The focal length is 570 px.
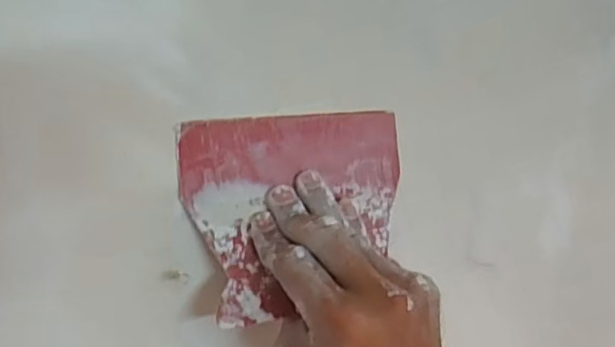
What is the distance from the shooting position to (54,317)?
0.291 meters

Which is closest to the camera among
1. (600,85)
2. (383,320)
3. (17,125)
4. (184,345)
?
(383,320)

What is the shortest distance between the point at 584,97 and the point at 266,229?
24.1 cm

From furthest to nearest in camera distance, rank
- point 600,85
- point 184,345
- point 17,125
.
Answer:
point 600,85 > point 184,345 > point 17,125

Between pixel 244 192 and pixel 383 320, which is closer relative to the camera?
pixel 383 320

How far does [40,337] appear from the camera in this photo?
289mm

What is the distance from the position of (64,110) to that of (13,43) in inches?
1.49

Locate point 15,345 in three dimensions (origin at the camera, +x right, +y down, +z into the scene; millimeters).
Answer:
(-145, 86, 285)

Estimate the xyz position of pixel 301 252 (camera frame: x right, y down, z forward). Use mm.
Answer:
(-3, 37, 266)

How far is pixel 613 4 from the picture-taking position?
14.84 inches

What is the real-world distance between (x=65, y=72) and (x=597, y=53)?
1.087 ft

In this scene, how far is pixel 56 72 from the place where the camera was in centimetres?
27.8

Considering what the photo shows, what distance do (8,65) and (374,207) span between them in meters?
0.200

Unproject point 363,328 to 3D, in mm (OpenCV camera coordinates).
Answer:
(23, 64, 237)

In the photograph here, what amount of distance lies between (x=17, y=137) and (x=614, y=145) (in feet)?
1.238

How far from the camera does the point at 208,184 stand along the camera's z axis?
0.296 meters

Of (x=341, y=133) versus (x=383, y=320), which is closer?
(x=383, y=320)

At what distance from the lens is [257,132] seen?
0.994 ft

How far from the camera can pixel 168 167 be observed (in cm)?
30.2

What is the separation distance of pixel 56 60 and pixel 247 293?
148 mm

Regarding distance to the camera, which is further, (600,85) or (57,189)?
(600,85)

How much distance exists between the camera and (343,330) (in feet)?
0.773

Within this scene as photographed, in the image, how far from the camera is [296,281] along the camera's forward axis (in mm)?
258
